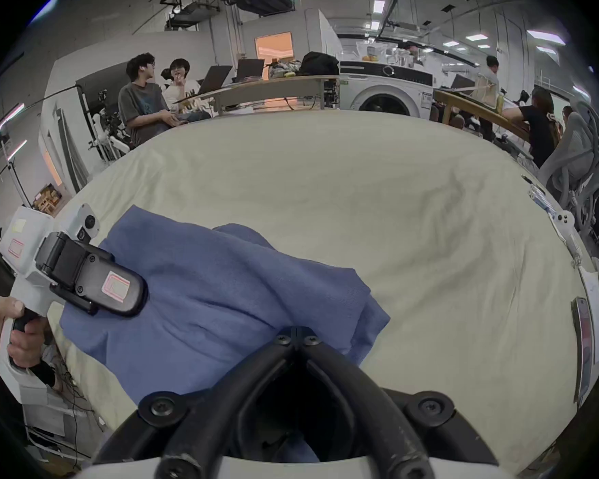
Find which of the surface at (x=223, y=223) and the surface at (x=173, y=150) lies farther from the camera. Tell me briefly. The more distant is the surface at (x=173, y=150).
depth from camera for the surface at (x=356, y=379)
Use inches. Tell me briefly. Somewhere near 2.4 in.
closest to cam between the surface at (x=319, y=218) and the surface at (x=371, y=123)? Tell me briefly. the surface at (x=319, y=218)
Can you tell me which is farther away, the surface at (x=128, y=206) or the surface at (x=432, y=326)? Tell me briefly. The surface at (x=128, y=206), I'd say.
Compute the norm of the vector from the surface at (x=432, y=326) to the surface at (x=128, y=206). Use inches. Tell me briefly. I get 18.6 in.
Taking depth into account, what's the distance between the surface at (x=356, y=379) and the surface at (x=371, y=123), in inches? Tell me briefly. ~25.0 in
